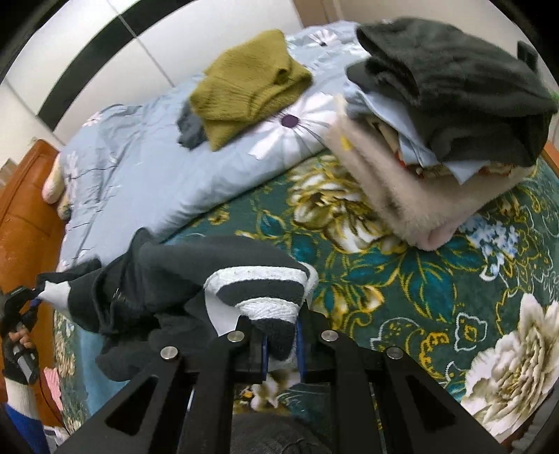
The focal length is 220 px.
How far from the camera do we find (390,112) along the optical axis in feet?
0.502

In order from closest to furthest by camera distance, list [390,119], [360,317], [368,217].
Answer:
[390,119]
[360,317]
[368,217]

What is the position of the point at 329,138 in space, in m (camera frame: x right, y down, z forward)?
(0.068, -0.135, 0.256)

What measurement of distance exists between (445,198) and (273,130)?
11.68 inches

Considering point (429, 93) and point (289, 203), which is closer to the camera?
point (429, 93)

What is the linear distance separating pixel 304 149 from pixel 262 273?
0.282 m

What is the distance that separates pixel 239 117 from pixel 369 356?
0.383 metres

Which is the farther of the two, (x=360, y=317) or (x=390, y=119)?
(x=360, y=317)

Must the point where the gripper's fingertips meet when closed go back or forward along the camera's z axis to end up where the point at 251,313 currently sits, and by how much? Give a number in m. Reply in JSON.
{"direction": "back", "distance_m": 0.030}

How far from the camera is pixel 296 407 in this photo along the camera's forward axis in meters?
0.202

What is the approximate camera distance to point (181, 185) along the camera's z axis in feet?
1.258

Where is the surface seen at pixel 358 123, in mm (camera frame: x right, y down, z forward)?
(94, -139, 213)

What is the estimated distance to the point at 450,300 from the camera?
187mm

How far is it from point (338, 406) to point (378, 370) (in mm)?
25

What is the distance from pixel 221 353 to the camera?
0.227 ft

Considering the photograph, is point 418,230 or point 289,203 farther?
point 289,203

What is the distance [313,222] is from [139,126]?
105.1 cm

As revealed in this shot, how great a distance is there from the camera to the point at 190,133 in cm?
42.0

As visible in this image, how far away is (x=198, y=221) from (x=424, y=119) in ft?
1.256

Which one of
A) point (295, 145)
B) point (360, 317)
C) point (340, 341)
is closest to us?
point (340, 341)

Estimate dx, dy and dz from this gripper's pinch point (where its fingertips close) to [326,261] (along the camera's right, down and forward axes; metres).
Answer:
(0.060, -0.009, 0.140)

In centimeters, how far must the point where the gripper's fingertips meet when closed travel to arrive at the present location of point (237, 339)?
5.4

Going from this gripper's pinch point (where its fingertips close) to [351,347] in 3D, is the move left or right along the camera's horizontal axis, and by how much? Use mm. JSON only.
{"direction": "right", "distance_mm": 27}

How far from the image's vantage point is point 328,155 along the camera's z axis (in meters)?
0.341

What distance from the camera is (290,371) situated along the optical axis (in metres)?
0.225

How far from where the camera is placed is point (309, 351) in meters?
0.074

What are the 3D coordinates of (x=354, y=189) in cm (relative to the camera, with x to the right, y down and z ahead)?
(11.3, -7.6, 29.8)
